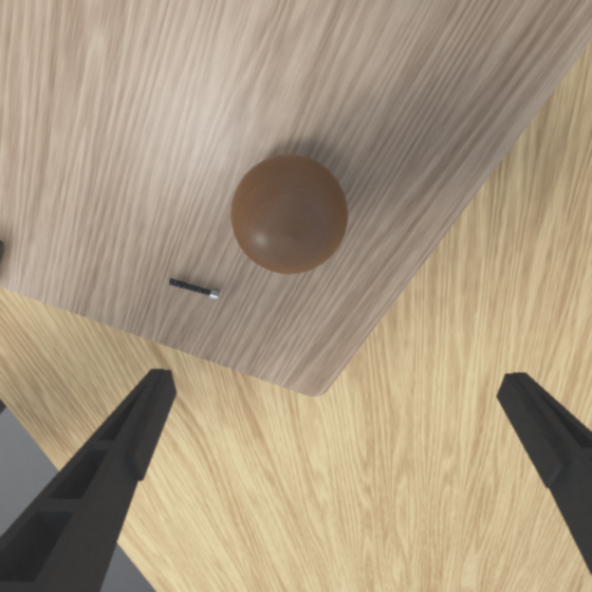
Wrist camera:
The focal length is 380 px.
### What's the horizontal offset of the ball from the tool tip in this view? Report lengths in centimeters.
left by 1.7 centimeters

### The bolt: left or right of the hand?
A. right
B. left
B. left

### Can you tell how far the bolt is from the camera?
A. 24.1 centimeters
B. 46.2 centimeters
A. 24.1 centimeters

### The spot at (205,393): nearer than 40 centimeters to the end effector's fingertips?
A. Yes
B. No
A. Yes

